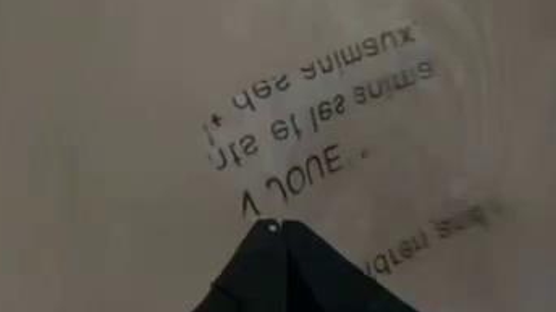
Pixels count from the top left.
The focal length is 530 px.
What's the distance from my viewpoint to the surface at (506, 311), in centimetres? Roughly 14.7 centimetres from the viewpoint.
How far from the camera would you say the surface at (398, 286) is, in centimetres? Roughly 14.8 centimetres from the viewpoint.
What is the distance between the surface at (506, 311) and the surface at (382, 259), measured point to point, in centimetres? Best guess: 3.6 centimetres.
How far do you reckon the surface at (542, 18) is from the surface at (398, 286), in centimetres? Roughly 8.3 centimetres.
please estimate depth for the surface at (382, 259)
In centimetres, please. The camera is 14.8 centimetres from the surface at (382, 259).
camera to the surface at (542, 18) distance pls
In centimetres, please. The camera is 14.6 centimetres from the surface at (542, 18).
From the camera, how far is the surface at (126, 5), in centimetres? Close to 15.0 centimetres.
